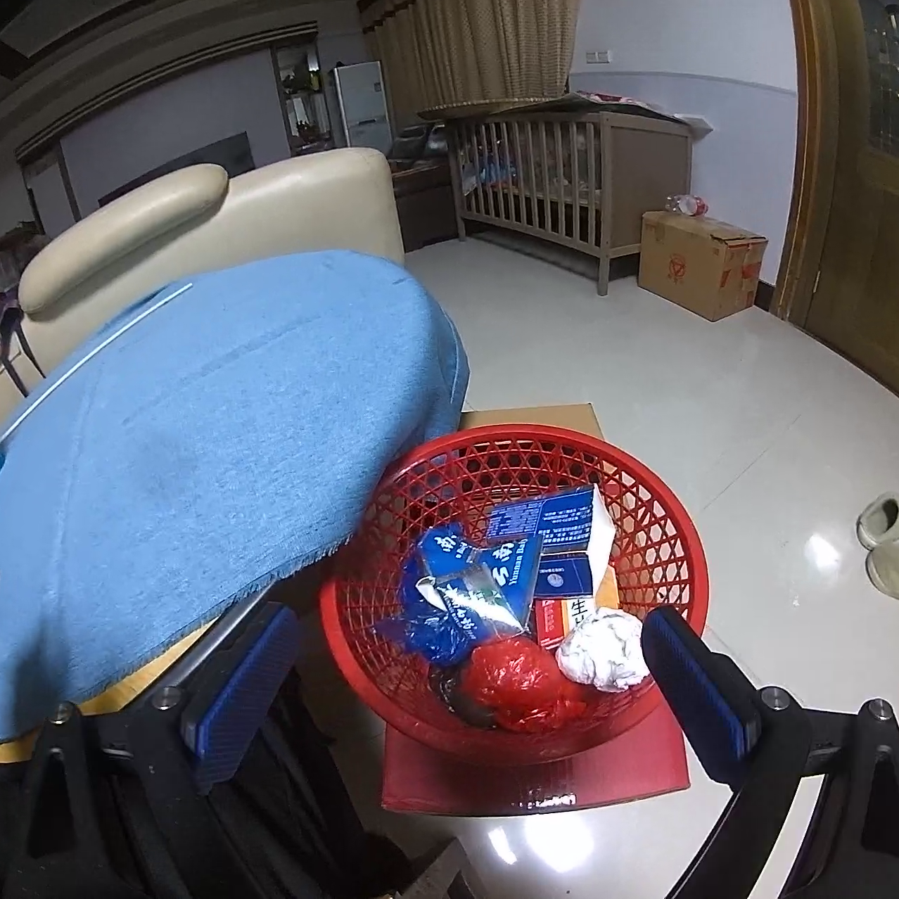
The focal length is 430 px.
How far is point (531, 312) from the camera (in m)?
1.677
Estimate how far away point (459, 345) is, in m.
0.479
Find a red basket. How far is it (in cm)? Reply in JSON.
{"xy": [452, 477], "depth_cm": 34.8}
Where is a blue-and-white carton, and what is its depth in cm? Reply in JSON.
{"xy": [573, 525], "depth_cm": 28.9}
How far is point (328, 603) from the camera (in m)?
0.247
